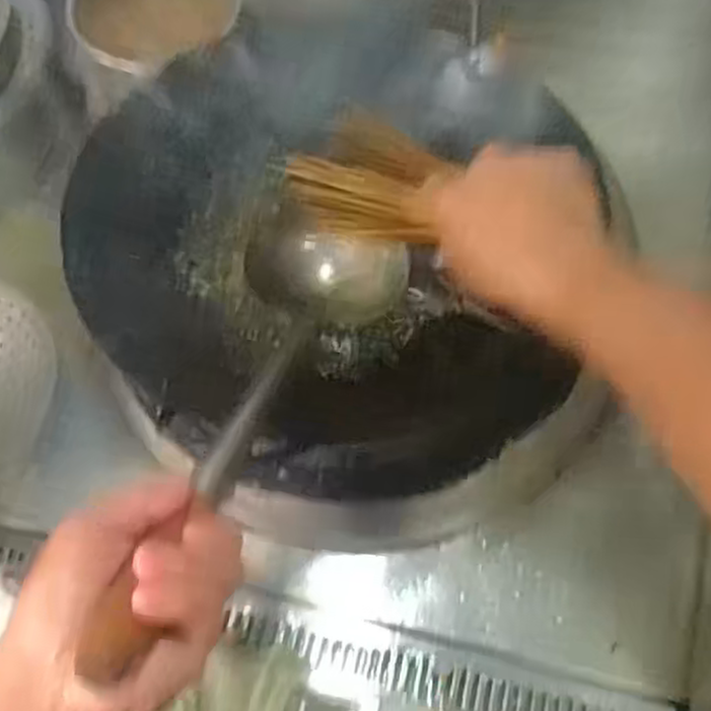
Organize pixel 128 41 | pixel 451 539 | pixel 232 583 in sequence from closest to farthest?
pixel 232 583 < pixel 451 539 < pixel 128 41

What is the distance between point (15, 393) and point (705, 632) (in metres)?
0.668

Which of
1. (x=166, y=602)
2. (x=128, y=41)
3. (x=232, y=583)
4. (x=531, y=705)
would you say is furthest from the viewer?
(x=128, y=41)

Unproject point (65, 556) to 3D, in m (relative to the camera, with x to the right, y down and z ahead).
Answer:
(-0.130, 0.090, 0.343)

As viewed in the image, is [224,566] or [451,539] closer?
[224,566]

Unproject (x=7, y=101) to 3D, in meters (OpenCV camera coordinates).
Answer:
(-0.382, -0.278, 0.864)

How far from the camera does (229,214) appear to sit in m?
0.733

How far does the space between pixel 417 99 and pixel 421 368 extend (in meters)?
0.265

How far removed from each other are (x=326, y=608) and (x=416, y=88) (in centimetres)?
49.6

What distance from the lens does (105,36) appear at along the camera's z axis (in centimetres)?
89.7

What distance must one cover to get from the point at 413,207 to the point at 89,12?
513mm

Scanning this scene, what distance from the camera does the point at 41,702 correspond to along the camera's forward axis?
31.4 centimetres

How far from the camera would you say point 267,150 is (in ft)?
2.481

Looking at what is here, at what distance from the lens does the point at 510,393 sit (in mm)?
681

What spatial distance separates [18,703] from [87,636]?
0.039 m

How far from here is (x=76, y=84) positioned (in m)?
0.926

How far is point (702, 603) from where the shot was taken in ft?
2.254

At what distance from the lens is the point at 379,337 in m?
0.700

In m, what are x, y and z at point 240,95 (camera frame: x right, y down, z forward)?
(-0.107, -0.240, 0.740)

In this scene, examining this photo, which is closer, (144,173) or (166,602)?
(166,602)

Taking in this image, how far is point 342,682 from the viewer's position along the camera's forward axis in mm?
688

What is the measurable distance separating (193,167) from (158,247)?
84 millimetres
